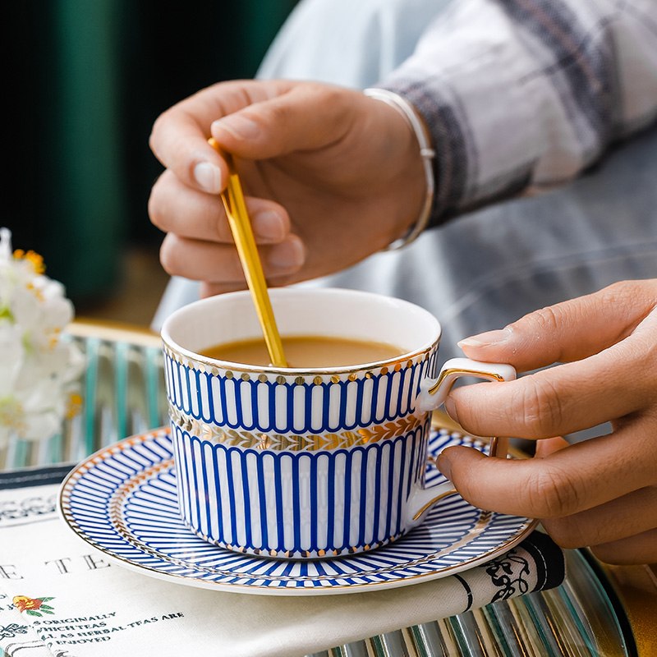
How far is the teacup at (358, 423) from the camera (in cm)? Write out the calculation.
Opposite edges: (165, 377), (514, 377)
True span ≈ 10.2 cm
Apparent span = 514 - 165 = 349 px
Focal length ≈ 2230 px
Distance = focal length × true span / apparent span = 2230 × 10.2 / 349 = 65.2 cm
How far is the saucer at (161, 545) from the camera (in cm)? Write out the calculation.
Opposite edges: (64, 521), (532, 521)
True span ≈ 13.8 cm
Apparent span = 532 - 64 = 468 px
Distance = focal length × true span / apparent span = 2230 × 13.8 / 468 = 65.8 cm
